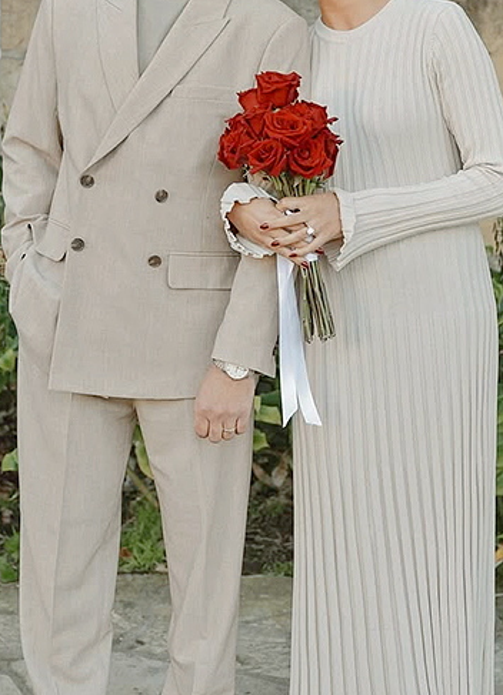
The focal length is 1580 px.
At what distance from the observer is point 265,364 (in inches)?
117

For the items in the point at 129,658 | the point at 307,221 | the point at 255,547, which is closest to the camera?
the point at 307,221

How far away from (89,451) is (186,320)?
34 cm

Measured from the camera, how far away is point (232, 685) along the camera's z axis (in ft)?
10.8

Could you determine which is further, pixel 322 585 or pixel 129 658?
pixel 129 658

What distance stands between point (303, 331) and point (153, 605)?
74.2 inches

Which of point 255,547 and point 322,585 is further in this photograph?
point 255,547

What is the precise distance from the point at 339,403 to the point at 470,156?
1.74 ft

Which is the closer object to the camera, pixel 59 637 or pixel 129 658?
pixel 59 637

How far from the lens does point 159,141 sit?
3010mm

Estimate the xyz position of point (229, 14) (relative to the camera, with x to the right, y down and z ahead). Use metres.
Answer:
(-0.04, -0.64, 3.01)

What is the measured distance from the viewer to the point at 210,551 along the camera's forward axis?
318 cm

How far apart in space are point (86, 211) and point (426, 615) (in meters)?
1.01

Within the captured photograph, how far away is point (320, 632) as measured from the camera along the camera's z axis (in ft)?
10.3

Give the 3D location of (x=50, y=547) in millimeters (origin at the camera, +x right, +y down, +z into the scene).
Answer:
(-400, 398, 3172)

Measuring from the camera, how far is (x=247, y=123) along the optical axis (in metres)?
2.78

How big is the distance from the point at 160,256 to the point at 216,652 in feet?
2.68

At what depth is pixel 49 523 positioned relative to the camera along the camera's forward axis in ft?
10.4

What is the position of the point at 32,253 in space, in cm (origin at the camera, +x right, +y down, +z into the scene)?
(-43, -19, 313)

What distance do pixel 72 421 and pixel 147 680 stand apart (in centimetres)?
118

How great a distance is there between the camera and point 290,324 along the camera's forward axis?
2.93m

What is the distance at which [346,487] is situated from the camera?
3.04 metres

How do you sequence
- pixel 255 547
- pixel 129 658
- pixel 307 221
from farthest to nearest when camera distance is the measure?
pixel 255 547 > pixel 129 658 > pixel 307 221
